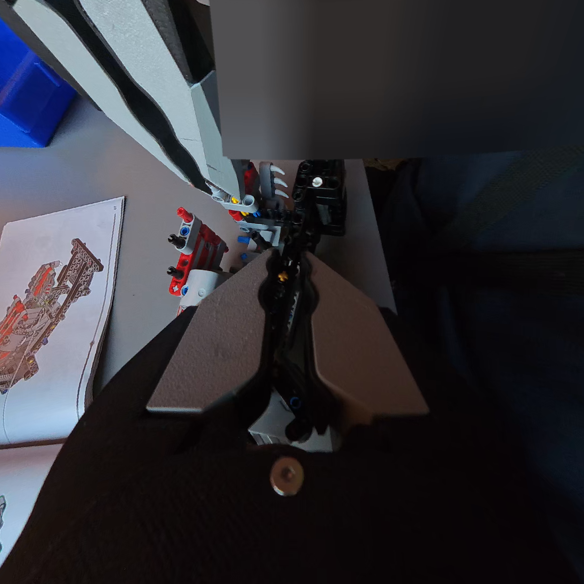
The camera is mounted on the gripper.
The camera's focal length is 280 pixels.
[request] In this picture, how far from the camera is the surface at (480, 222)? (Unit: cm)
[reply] about 13.6 cm
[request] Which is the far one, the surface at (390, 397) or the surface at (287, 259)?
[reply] the surface at (287, 259)
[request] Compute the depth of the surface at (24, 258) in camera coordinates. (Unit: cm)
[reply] about 24.8 cm
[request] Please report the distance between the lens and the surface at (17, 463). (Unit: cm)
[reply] about 17.8 cm
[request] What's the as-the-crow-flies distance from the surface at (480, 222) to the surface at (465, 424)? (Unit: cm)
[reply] about 11.0 cm
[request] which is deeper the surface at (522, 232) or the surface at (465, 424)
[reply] the surface at (522, 232)
